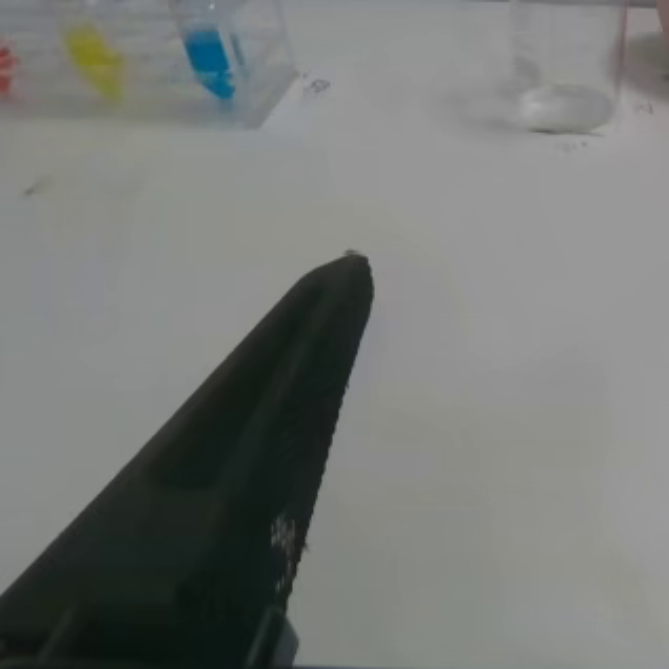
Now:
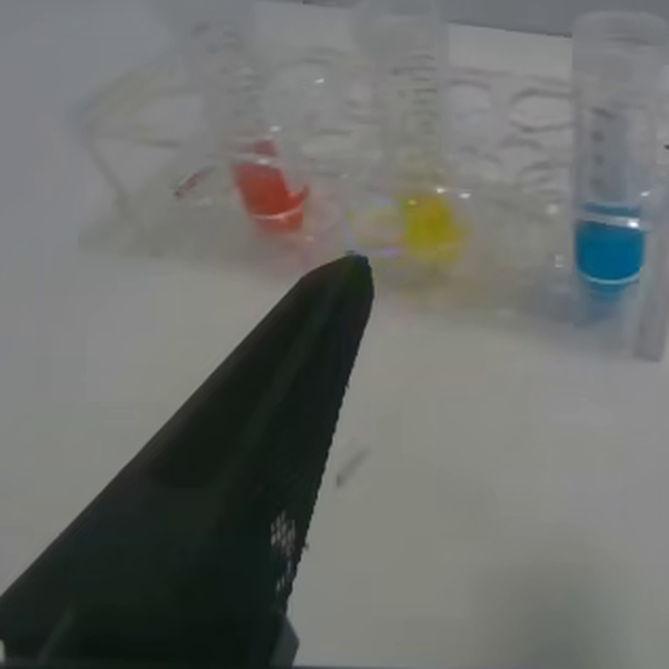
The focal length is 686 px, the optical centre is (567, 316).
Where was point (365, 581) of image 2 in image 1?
[37, 223]
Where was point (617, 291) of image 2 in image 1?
[219, 82]
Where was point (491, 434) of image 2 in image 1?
[135, 164]
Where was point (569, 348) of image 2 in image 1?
[198, 127]
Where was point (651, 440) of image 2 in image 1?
[239, 157]
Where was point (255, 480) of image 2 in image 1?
on the gripper
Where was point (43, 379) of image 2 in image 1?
out of view
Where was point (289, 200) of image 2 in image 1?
out of view
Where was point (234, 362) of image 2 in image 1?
on the gripper
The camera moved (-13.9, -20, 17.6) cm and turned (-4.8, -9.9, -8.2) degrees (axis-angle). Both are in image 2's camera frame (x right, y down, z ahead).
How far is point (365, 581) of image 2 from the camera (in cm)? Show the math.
In image 1: (37, 223)
Lens distortion: too large to triangulate
Depth: about 21.7 cm
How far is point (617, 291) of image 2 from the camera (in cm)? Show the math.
In image 1: (219, 82)
Lens distortion: small
Without the rotation = (219, 82) rotated by (4.8, 9.9, 8.2) degrees = (387, -5)
Disparity in y = -5 - 291 = -296 px
Pixels from centre = -5 - 316 = -321 px
Depth = (focal length * move down - pixels from centre * move ahead) / disparity = (686 * (-20) - (-321) * 17.6) / (-296) = (-13720 - (-5649.6)) / (-296) = -8070.4 / (-296) = 27.3 cm
